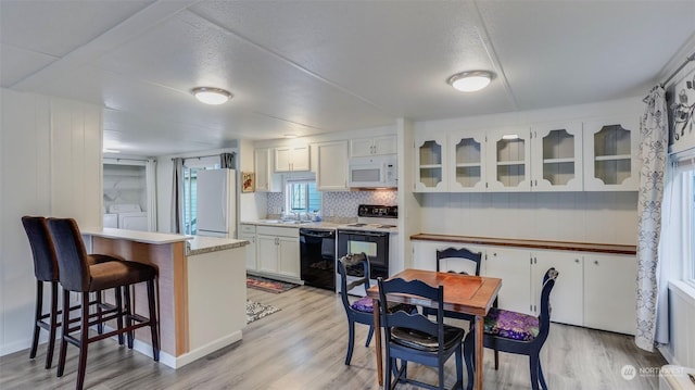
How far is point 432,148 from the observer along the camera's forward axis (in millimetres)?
4352

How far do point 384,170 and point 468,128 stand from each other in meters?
1.11

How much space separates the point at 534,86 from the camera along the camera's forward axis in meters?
2.91

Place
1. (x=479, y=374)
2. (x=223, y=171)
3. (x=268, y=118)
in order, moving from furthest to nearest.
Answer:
(x=223, y=171) → (x=268, y=118) → (x=479, y=374)

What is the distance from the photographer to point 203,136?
5262mm

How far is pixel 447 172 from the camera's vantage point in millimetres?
4184

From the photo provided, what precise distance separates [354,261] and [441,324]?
105 cm

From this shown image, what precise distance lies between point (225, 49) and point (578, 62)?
2.33 meters

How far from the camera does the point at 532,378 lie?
210 centimetres

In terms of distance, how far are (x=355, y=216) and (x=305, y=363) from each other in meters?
2.68

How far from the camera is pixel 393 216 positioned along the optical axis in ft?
15.6

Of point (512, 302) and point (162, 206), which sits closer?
point (512, 302)

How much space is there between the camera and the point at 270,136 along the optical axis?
17.7 feet

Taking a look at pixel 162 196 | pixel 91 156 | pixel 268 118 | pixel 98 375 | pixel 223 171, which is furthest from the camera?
pixel 162 196

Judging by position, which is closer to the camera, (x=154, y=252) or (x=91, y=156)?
(x=154, y=252)

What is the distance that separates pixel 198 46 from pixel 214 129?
284cm

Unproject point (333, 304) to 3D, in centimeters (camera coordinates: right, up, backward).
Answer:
(-16, -130, -416)

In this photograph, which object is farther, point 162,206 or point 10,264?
point 162,206

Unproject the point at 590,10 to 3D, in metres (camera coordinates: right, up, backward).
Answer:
(1.18, 0.90, -1.70)

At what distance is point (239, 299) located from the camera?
3.17m

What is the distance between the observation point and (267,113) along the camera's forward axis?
3.83 metres

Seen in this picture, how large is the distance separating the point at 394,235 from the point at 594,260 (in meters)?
2.02

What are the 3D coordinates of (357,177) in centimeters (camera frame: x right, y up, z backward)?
(14, 23, -470)
